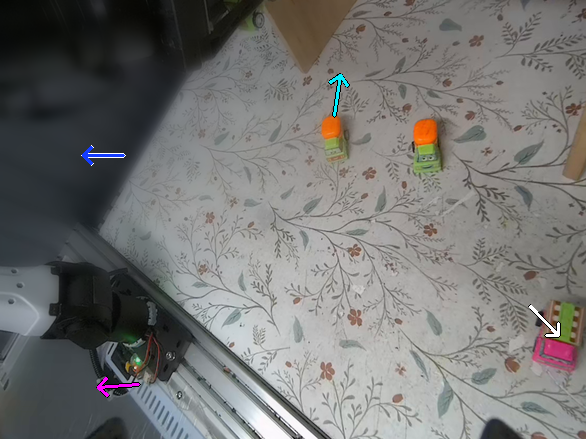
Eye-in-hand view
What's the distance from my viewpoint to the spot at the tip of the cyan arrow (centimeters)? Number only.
52.9
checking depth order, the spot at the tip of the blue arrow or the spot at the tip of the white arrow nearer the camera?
spot at the tip of the white arrow
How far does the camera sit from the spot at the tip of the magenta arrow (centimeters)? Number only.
54.2
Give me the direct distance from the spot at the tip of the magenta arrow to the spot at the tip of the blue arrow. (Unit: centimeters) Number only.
40.7
